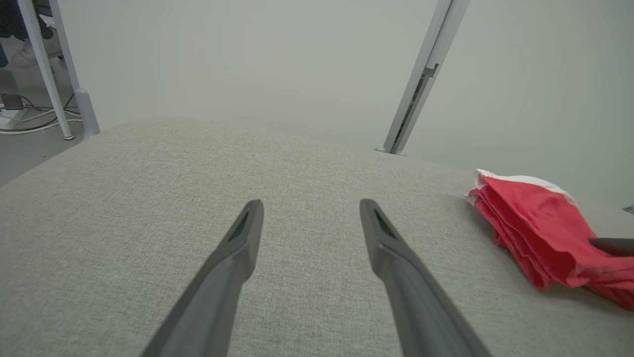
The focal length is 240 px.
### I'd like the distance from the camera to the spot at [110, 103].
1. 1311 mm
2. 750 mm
2. 750 mm

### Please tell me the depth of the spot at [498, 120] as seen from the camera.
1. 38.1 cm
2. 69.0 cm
2. 69.0 cm

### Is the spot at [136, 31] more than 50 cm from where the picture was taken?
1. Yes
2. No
1. Yes

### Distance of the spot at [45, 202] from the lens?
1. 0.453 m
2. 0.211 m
2. 0.211 m

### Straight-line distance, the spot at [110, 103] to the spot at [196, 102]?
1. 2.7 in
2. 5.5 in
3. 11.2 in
3. 11.2 in

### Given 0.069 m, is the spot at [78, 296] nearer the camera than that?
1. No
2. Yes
1. No

